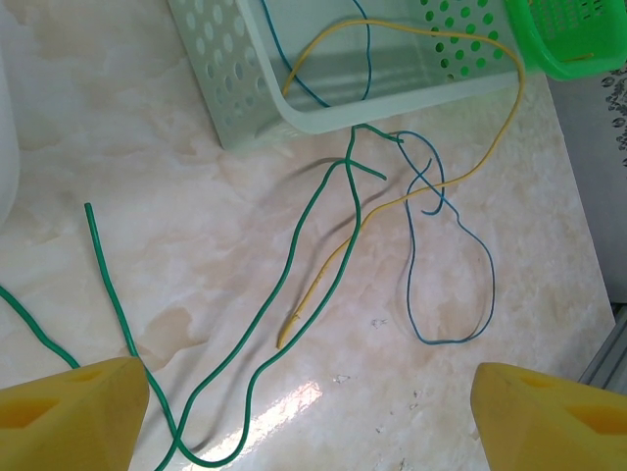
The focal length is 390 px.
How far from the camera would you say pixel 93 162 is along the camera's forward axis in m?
0.20

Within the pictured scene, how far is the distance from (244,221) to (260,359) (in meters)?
0.09

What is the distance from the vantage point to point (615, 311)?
600 millimetres

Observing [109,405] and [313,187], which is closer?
[109,405]

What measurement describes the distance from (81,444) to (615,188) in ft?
2.37

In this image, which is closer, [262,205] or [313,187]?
[262,205]

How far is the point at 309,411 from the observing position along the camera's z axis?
0.25m

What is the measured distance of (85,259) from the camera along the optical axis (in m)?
0.19

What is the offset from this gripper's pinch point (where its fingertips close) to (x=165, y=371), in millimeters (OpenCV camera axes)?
(-77, 37, 113)

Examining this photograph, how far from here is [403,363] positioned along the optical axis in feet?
1.01

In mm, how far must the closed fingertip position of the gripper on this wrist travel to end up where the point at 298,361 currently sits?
167

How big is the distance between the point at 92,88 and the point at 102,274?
0.324 ft

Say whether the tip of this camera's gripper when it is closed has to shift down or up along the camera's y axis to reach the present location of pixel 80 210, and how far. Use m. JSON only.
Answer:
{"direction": "up", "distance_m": 0.049}

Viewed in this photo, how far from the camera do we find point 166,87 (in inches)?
8.89

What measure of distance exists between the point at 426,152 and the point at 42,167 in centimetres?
29.8

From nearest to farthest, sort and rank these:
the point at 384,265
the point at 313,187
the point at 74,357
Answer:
the point at 74,357
the point at 313,187
the point at 384,265

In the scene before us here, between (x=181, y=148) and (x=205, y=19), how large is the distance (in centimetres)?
7.0

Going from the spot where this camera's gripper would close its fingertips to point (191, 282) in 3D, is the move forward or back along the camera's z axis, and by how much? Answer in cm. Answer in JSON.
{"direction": "forward", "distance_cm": 12.7}

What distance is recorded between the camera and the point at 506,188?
16.99 inches

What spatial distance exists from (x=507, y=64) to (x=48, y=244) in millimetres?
349

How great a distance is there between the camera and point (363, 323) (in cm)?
29.0

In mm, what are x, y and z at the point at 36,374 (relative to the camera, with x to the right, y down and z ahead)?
(-124, 62, 175)

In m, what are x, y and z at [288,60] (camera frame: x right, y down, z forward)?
(-0.013, -0.128, 0.276)

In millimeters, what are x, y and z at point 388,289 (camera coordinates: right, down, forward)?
(65, 41, 308)

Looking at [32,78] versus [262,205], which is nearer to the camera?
[32,78]

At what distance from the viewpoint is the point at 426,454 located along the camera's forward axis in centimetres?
31.0

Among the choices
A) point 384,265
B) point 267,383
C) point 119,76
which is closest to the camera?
point 119,76
